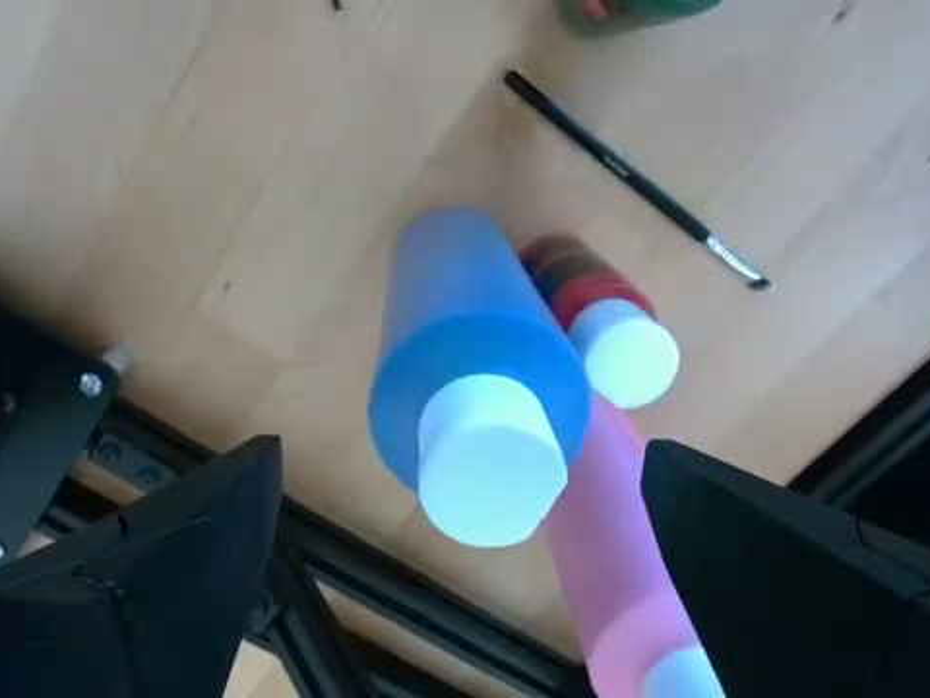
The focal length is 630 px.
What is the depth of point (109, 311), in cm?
27.1
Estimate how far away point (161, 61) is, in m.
0.234
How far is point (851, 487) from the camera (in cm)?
30.2
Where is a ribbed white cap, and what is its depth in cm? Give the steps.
Pixel: (495, 472)
Opposite edges: (493, 375), (493, 547)
Span in the image = 547 - 375 = 172 px
Real span ≈ 3.3 cm
Depth = focal length · real span / span in the image = 630 · 3.3 / 172 = 12.1 cm
